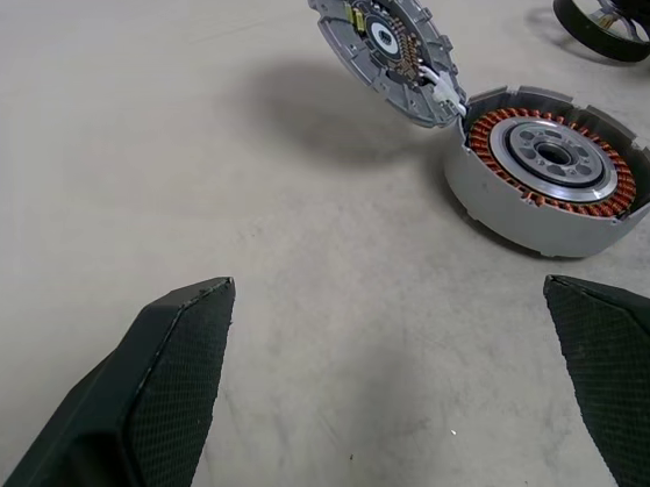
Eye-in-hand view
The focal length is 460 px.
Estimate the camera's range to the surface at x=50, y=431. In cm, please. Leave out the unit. 5.8
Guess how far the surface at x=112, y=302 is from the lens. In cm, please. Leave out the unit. 14.7
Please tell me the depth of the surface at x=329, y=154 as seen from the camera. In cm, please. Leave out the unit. 21.3
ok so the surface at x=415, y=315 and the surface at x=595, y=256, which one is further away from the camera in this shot surface at x=595, y=256
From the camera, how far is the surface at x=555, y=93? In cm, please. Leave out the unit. 22.3
